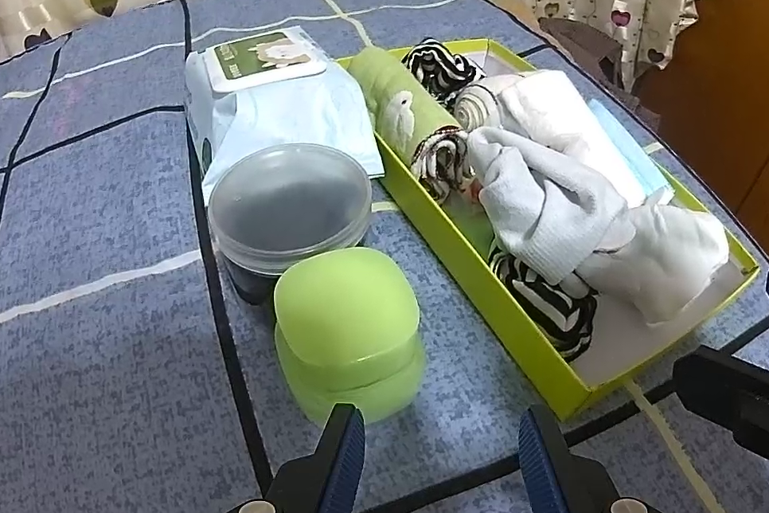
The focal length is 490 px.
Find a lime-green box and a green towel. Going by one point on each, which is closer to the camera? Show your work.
Lime-green box: pixel (552, 376), depth: about 19.8 cm
Green towel: pixel (411, 120), depth: about 24.6 cm
Compare the depths: 19.8 < 24.6
Answer: lime-green box
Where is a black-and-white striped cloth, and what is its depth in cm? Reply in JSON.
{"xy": [442, 70], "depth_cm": 29.4}
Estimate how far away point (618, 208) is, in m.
0.205
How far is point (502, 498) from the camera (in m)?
0.184
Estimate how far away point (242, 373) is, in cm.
20.6
